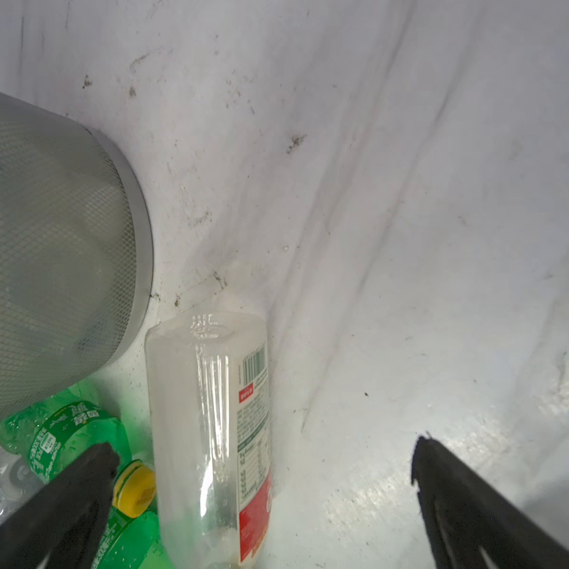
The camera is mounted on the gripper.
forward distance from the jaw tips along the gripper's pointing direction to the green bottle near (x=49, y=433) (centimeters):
10.9
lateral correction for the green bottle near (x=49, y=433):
left
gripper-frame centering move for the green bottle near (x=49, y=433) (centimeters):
16.7 left and 12.6 down
